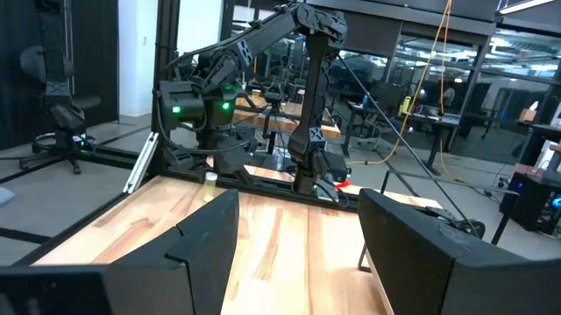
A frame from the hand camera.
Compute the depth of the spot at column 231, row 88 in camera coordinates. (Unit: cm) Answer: Depth: 48.1 cm.
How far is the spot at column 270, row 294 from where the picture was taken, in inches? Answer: About 15.6 in.
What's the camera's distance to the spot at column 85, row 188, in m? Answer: Maybe 2.302 m.
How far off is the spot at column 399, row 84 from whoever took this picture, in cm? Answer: 385.1 cm.
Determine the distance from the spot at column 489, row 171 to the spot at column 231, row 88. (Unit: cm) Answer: I'd say 477.0 cm.
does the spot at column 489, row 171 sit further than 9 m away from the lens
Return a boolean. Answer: false
